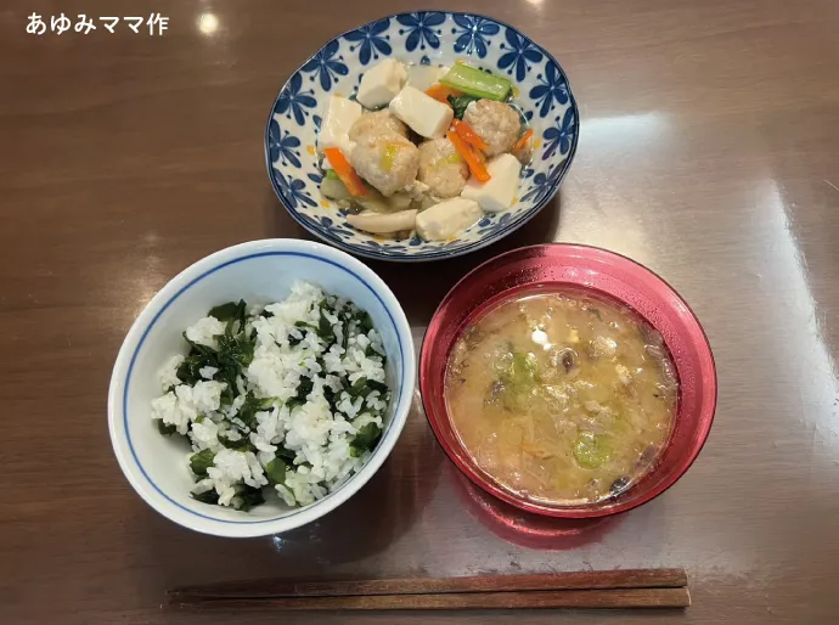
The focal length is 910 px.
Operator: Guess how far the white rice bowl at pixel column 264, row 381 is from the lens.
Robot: It's about 35.4 cm away.
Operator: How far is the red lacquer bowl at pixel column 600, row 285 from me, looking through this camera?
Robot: 40.3 cm or so.
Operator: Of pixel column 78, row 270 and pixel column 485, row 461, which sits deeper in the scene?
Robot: It's pixel column 78, row 270.
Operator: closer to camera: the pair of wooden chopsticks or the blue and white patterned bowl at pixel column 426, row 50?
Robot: Should be the pair of wooden chopsticks.
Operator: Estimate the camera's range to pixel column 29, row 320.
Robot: I'd say 44.0 cm.
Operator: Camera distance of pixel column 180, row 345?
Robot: I'd say 36.4 cm.
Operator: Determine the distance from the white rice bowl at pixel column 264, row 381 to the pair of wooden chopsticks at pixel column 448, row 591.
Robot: Roughly 11.0 cm in a straight line.
